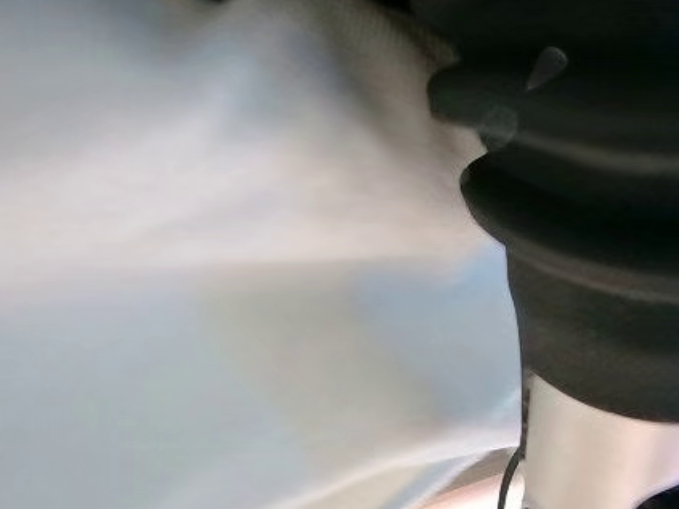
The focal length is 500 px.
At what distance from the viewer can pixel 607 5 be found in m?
0.092

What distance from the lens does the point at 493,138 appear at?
8.5 cm

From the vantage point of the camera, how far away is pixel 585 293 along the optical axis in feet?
0.281

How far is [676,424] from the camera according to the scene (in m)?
0.104

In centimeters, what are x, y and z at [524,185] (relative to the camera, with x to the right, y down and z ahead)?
(3.0, -1.1, 8.4)

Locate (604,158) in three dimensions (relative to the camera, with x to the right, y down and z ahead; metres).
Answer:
(0.050, -0.018, 0.099)

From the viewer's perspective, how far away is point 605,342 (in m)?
0.090

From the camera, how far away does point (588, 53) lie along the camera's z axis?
9.8cm

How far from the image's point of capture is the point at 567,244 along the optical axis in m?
0.085

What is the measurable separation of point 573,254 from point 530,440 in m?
0.061

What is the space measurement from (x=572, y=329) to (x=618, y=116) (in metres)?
0.039

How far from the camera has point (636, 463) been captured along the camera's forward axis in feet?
0.343

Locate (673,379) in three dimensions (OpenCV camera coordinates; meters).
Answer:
(0.064, 0.024, 0.096)

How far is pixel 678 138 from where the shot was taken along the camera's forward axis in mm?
89

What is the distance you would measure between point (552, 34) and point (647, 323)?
0.056m

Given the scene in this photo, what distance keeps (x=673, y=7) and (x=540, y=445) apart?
0.306 ft
